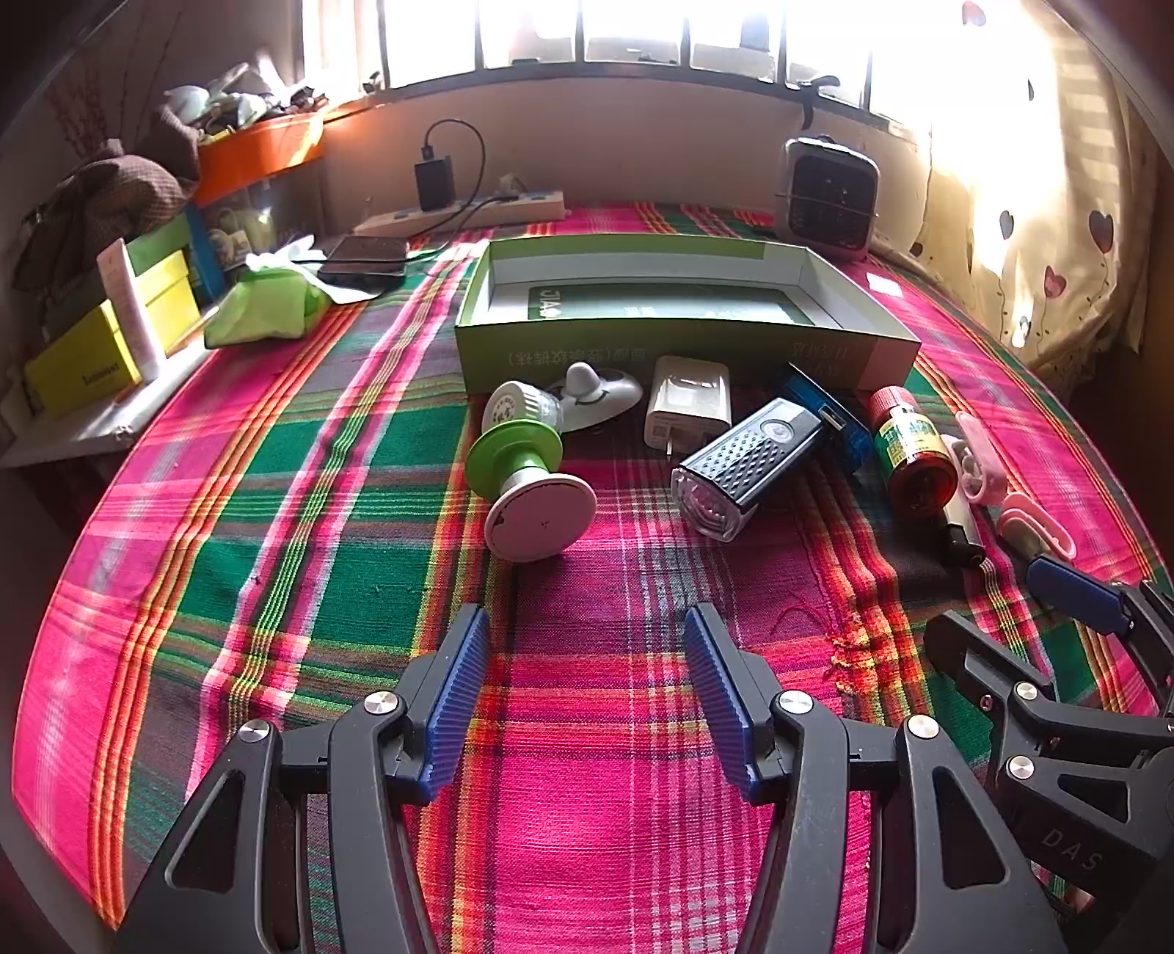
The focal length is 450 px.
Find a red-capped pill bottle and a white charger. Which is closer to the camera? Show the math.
Red-capped pill bottle: pixel (910, 448), depth ≈ 13.8 cm
White charger: pixel (688, 404), depth ≈ 16.6 cm
Compare the depths: 13.8 < 16.6
Answer: red-capped pill bottle
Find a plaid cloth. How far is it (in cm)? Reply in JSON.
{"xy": [309, 514], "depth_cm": 15.6}
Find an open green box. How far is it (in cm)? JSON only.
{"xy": [658, 346], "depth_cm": 18.8}
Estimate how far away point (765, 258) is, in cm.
29.0
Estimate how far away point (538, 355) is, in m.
0.187
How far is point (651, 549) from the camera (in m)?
0.145
